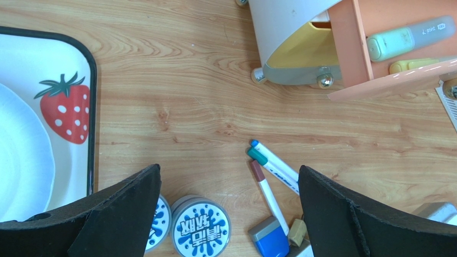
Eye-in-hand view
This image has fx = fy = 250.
closest to end effector among the strawberry-print tray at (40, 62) and the white plate at (17, 160)	white plate
